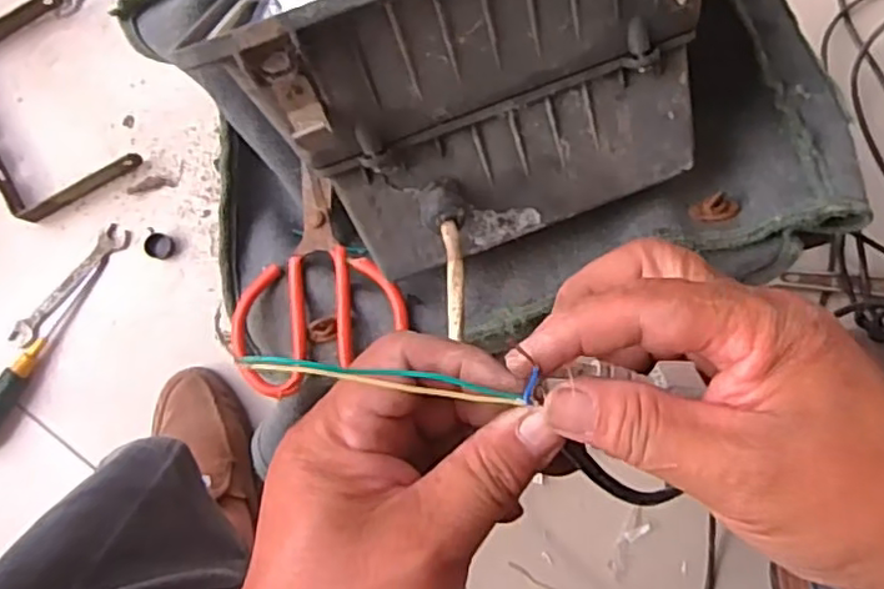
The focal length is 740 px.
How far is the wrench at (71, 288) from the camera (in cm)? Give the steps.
Edges: (122, 229), (11, 343)
Physical span parallel to the image plane ≈ 16.8 cm
Span in pixels = √((122 − 11)² + (343 − 229)²) = 159 px
Depth = focal length × physical span / span in pixels = 740 × 16.8 / 159 = 78.2 cm
